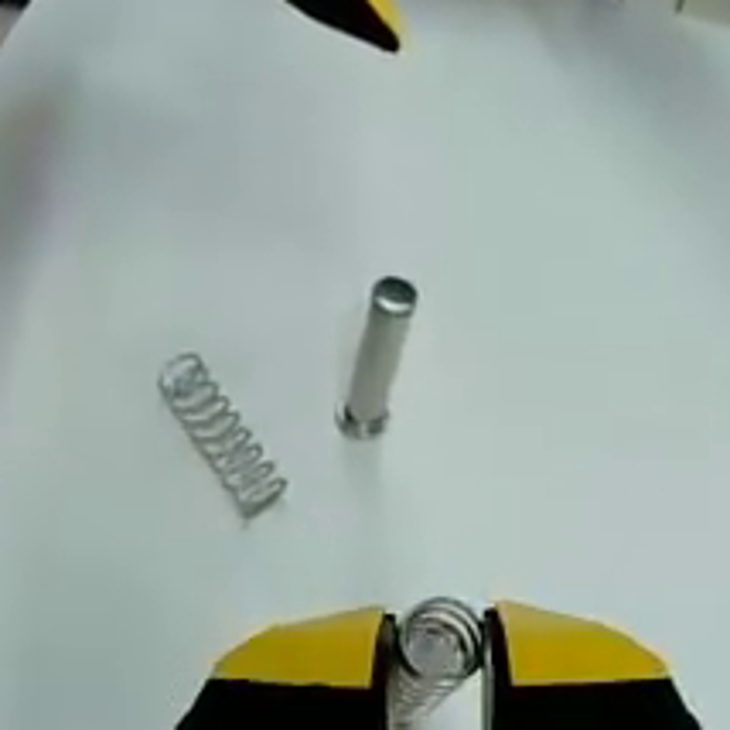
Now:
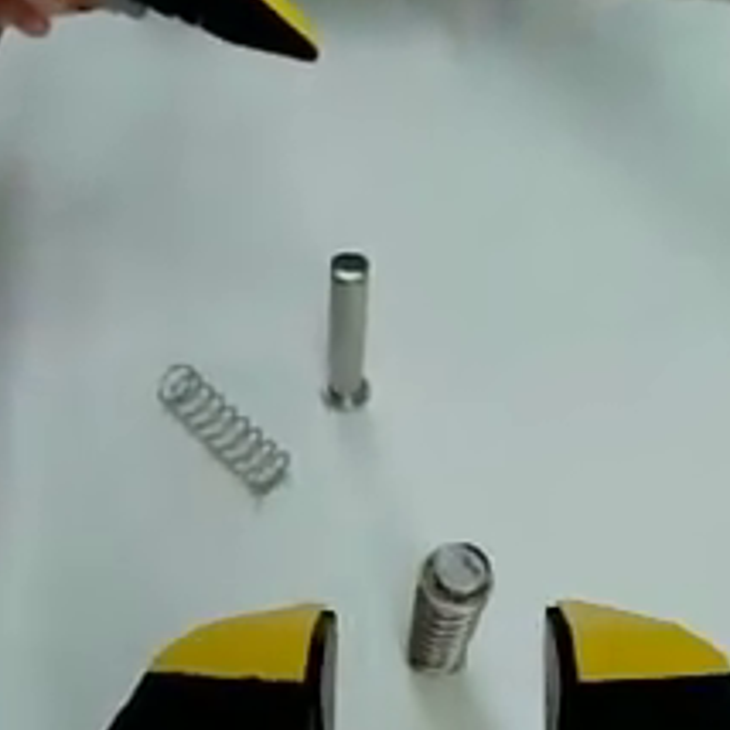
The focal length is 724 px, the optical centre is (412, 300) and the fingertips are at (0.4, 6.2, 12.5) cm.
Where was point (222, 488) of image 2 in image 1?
[211, 501]
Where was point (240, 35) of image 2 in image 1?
[322, 12]
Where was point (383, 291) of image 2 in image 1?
[422, 324]
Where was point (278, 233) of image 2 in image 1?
[320, 224]
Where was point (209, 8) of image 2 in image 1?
out of view
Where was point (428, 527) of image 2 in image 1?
[425, 575]
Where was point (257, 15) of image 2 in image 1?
out of view
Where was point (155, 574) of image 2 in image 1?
[128, 575]
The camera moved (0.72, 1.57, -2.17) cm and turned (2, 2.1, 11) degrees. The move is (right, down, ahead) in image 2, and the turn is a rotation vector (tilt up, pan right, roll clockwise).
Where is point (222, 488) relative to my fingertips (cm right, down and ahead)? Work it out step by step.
Same point in image 1: (211, 501)
Lens distortion: noticeable, but triangulation still works here
With the camera's turn undone = (211, 501) rotated by (-2, -2.1, -11) degrees = (225, 569)
Parallax in y = 569 − 488 = 81 px
Pixels from centre = 569 − 300 = 269 px
Depth = (focal length × move down − pixels from centre × move ahead) / parallax = (724 × 1.57 − 269 × (-2.17)) / 81 = (1136.68 − (-583.73)) / 81 = 1720.41 / 81 = 21.2 cm
Right of the camera ≈ -5.8 cm
Down from the camera ≈ 5.8 cm
From the fingertips = (right, down, depth) − fingertips = (-5.8, 5.8, 21.2) − (0.4, 6.2, 12.5) = (-6.2, -0.4, 8.7) cm
Between the fingers? no
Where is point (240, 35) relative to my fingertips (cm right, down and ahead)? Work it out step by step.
Same point in image 1: (322, 12)
Lens distortion: too large to triangulate
Depth by eye ≈ 24.4 cm
Right of the camera ≈ -6.2 cm
Down from the camera ≈ -9.6 cm
From the fingertips = (right, down, depth) − fingertips = (-6.2, -9.6, 24.4) − (0.4, 6.2, 12.5) = (-6.6, -15.8, 11.9) cm
Between the fingers? no
